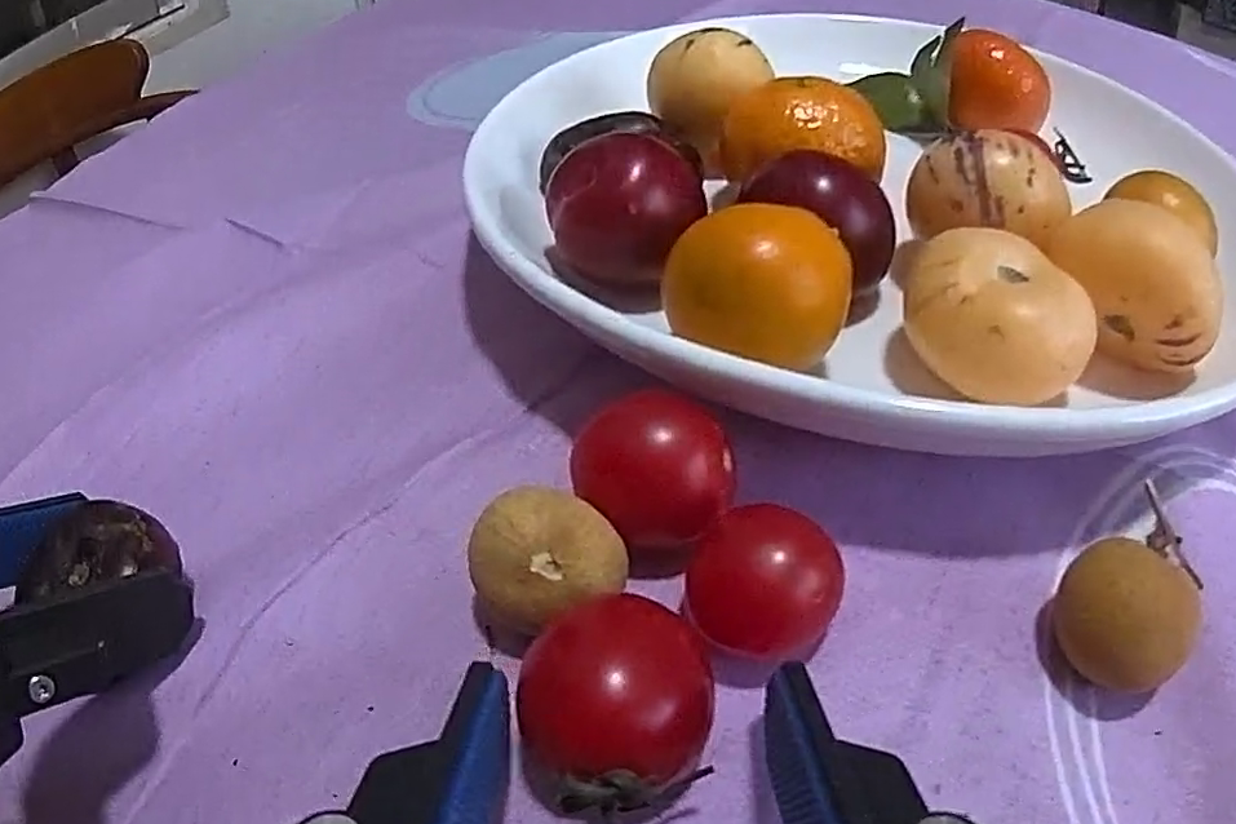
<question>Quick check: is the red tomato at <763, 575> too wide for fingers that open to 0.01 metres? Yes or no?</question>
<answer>yes</answer>
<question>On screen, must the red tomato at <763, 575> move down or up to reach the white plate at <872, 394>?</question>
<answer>up</answer>
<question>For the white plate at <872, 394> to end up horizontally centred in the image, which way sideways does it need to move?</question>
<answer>left</answer>
